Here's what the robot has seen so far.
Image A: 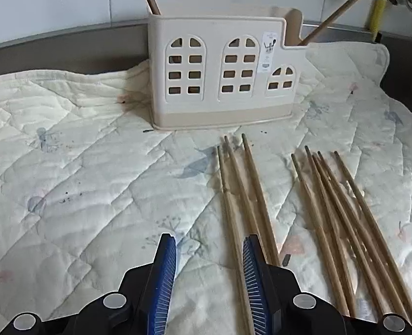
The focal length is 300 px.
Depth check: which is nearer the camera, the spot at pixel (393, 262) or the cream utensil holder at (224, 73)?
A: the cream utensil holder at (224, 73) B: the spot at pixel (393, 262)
B

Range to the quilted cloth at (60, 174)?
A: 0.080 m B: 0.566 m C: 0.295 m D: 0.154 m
C

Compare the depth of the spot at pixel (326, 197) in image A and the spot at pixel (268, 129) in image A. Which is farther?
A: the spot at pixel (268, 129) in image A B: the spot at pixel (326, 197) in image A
A

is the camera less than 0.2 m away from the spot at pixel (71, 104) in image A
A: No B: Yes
A

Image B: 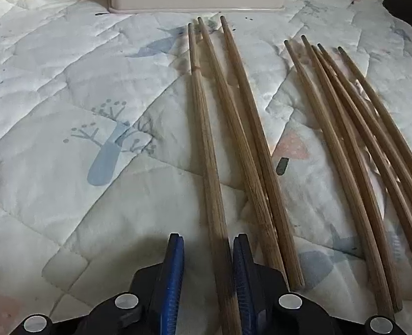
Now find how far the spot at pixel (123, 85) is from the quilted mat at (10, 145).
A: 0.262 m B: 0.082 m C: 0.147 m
B

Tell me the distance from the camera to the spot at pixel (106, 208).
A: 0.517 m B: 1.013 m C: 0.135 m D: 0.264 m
C

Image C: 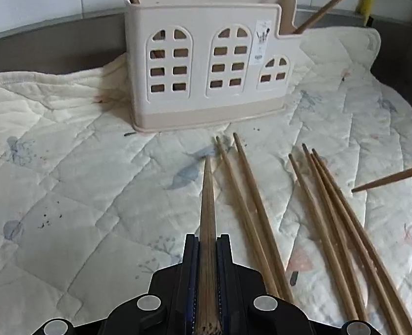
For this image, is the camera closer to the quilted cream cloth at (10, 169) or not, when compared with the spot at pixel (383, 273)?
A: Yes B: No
B

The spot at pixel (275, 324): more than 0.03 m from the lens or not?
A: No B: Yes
B

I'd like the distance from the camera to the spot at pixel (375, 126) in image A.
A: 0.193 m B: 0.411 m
B

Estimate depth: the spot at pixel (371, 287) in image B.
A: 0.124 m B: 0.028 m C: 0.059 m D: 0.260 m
A

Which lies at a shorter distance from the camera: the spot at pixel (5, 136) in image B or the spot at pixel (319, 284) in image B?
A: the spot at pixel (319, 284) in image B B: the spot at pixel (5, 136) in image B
A

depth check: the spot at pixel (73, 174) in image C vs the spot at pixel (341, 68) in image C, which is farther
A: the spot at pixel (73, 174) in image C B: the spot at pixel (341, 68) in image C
B

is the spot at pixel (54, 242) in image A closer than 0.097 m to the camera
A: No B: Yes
A

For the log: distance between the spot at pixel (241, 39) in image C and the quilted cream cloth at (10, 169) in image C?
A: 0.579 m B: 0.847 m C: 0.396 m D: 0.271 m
D

